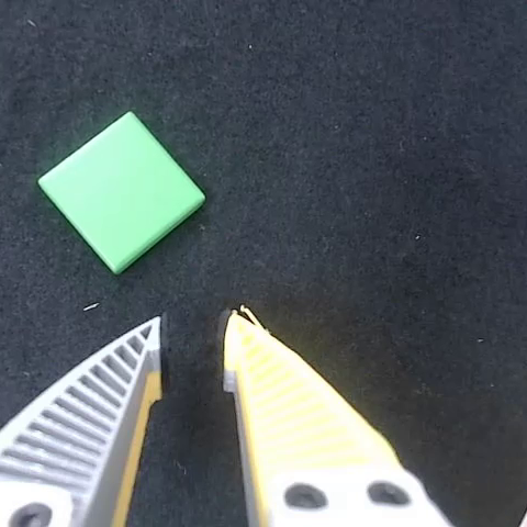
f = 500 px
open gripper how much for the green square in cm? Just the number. 3.4
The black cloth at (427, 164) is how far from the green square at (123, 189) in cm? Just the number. 9.6
